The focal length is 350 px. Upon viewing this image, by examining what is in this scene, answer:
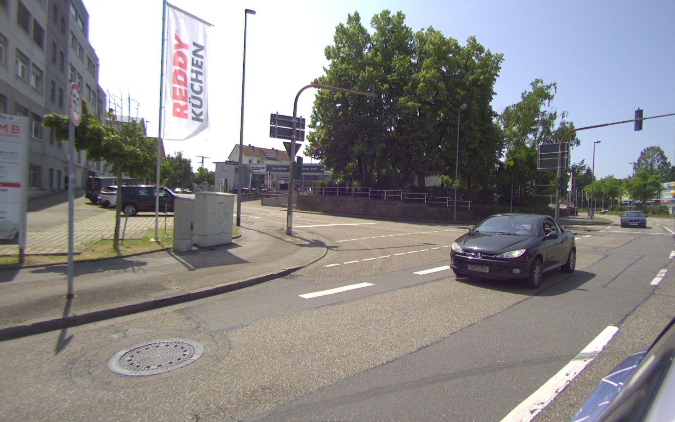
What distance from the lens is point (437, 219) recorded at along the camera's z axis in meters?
31.0

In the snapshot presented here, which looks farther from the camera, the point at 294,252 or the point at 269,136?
the point at 269,136

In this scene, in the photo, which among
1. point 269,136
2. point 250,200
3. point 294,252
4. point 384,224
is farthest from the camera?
point 250,200

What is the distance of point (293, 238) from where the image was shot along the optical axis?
43.5 feet

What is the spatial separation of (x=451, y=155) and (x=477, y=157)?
8.57 ft

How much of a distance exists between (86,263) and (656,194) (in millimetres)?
86498

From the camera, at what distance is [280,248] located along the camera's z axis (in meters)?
11.0

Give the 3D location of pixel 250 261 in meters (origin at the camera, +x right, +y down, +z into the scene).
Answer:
(-2.00, 1.26, 8.46)

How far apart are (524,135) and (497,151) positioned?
21.2ft

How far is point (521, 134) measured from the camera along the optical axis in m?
39.4

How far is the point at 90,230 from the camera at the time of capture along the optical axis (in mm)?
12023

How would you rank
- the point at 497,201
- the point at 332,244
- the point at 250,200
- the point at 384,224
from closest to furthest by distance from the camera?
the point at 332,244 < the point at 384,224 < the point at 497,201 < the point at 250,200

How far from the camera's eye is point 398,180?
232ft

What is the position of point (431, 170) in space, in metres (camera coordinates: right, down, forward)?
(9.37, -3.36, 33.23)

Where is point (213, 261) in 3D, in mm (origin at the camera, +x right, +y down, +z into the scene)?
(-2746, 1206, 8010)

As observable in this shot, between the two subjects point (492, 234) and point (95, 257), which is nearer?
point (492, 234)

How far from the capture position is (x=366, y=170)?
3965 cm

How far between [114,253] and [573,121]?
4576 cm

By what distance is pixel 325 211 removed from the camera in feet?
118

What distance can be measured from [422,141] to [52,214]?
27887 mm

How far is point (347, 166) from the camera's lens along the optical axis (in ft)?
144

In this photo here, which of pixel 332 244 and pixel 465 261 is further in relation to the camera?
pixel 332 244

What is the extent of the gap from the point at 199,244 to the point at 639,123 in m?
23.8
